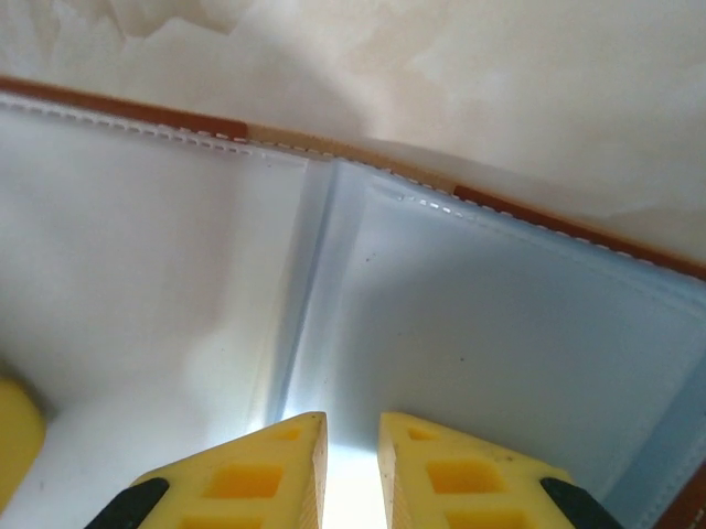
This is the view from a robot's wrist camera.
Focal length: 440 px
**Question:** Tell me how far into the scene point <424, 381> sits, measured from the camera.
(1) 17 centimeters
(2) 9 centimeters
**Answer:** 2

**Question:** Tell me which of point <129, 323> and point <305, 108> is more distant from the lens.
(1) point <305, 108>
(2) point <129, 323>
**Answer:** 2

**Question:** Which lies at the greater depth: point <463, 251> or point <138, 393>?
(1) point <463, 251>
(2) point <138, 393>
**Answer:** 2

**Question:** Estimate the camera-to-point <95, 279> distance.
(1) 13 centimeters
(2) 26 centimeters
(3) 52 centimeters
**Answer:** 1

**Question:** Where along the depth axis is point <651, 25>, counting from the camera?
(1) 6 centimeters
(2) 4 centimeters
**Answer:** 1

